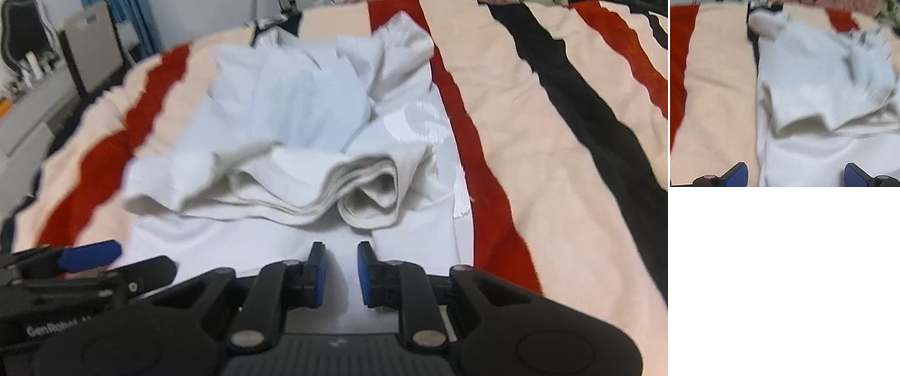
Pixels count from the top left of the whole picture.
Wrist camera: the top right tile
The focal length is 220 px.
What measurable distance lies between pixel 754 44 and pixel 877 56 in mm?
203

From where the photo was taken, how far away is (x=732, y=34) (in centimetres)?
38.8

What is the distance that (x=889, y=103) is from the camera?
189 millimetres

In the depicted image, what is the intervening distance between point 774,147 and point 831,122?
0.053m

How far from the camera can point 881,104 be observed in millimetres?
186

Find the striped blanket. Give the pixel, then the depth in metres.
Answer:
(708, 76), 0.274 metres

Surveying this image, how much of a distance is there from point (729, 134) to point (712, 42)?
0.726ft

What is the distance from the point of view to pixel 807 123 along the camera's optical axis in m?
0.177

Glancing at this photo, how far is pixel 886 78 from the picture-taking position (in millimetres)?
274

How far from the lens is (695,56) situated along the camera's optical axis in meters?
0.321

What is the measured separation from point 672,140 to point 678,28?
0.296m

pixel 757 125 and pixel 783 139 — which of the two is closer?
pixel 783 139

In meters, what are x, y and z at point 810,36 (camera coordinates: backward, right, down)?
(-0.304, 0.036, -0.084)

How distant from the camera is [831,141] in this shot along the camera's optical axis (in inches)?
7.39

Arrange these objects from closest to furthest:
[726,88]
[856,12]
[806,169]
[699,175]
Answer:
[699,175] → [806,169] → [726,88] → [856,12]

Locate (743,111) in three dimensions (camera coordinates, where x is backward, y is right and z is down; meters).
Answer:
(-0.224, -0.045, 0.019)

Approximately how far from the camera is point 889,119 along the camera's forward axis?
19.6cm

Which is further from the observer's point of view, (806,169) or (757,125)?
(757,125)
